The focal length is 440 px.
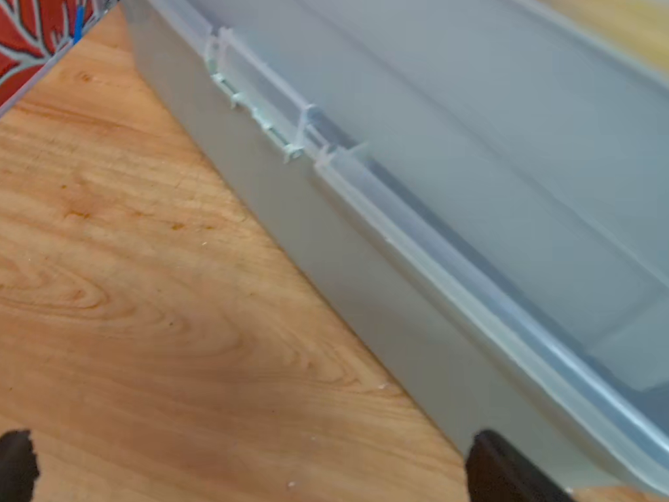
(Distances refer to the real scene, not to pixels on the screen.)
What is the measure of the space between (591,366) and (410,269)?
0.209ft

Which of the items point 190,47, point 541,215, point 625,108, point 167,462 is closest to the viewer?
point 625,108

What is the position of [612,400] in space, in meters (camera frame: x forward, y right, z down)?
(0.166, 0.084, 0.043)

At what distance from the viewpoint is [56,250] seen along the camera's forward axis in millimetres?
268

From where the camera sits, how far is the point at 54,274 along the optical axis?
10.19 inches

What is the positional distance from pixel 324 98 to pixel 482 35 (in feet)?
0.237

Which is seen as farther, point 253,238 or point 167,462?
point 253,238

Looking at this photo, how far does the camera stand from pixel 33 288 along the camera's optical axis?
9.86 inches

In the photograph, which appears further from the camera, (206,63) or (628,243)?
(206,63)

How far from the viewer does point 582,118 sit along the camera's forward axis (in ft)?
0.445

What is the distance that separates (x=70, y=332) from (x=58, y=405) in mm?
40

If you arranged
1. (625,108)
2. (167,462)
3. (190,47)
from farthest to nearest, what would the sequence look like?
1. (190,47)
2. (167,462)
3. (625,108)

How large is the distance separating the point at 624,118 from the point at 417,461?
0.629 feet

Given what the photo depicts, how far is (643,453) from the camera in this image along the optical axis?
16.3 centimetres

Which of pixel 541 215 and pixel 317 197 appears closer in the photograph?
pixel 541 215

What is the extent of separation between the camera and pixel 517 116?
0.146 metres

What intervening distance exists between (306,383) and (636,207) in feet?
0.594

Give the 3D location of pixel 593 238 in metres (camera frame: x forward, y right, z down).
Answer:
(0.148, 0.073, -0.005)

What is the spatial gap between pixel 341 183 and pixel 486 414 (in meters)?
0.116

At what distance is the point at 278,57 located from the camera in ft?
0.672

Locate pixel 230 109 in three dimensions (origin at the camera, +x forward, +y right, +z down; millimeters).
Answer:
(253, -63, -80)

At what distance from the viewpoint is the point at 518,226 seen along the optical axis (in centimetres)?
16.2

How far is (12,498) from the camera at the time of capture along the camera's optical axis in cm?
8.1
